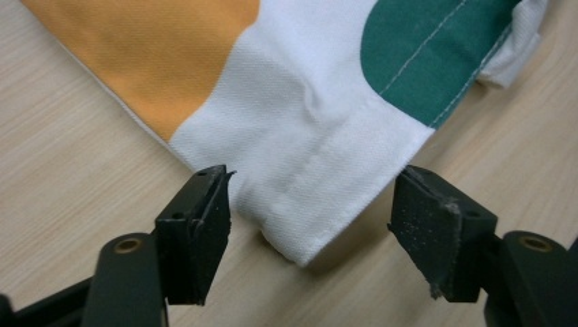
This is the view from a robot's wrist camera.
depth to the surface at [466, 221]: 0.066 m
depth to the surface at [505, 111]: 0.136 m
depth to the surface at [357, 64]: 0.131 m
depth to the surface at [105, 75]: 0.138 m
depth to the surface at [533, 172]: 0.121 m
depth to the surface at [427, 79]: 0.125 m
